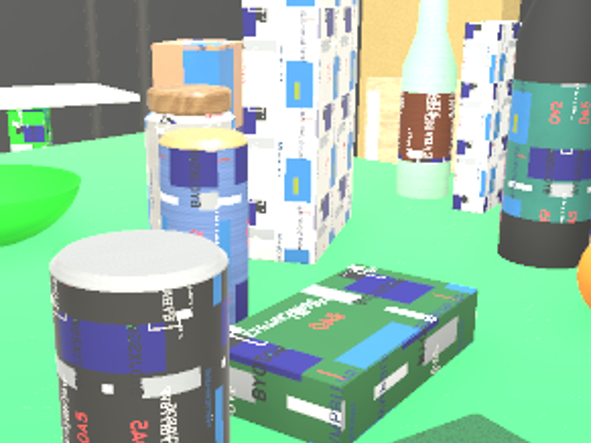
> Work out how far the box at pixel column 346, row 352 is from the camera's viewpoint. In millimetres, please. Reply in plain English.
It's roughly 427 millimeters from the lens.
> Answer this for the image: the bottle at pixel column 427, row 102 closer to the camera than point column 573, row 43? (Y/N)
N
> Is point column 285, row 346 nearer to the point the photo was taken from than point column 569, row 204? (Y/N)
Y
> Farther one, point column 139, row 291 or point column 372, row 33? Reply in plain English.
Point column 372, row 33 is further away.
